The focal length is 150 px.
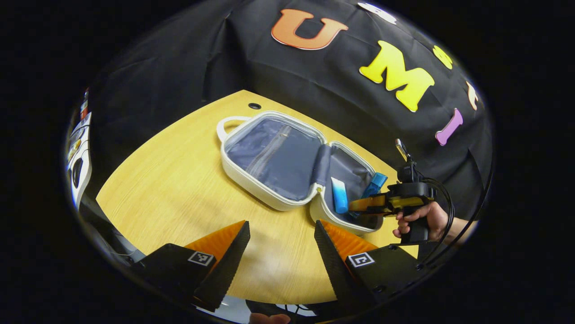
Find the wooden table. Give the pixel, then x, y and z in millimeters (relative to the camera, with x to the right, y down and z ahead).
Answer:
[170, 189], at (-213, 53, 194)

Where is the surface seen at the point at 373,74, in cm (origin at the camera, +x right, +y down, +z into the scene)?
(36.4, -42.9, 40.3)

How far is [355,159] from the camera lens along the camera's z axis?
44.2 cm

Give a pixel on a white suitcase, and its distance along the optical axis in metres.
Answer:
[251, 180], 0.229 metres

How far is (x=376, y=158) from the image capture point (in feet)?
2.21

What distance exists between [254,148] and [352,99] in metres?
0.50

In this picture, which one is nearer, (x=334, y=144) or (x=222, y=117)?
(x=222, y=117)

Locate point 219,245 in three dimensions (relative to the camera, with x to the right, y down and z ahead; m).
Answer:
(-0.053, 0.073, 0.086)

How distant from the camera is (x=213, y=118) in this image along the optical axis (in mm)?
352

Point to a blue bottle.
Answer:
(375, 183)

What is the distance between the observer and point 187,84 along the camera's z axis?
42.1cm

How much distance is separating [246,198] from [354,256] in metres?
0.23

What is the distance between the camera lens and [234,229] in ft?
0.38

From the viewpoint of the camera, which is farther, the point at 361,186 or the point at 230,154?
the point at 361,186

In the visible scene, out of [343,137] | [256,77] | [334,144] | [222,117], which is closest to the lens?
[222,117]

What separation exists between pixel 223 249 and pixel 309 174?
0.25m

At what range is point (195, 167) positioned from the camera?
246 millimetres

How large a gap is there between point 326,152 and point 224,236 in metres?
0.32

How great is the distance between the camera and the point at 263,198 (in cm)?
24.9

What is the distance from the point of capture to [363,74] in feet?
1.38
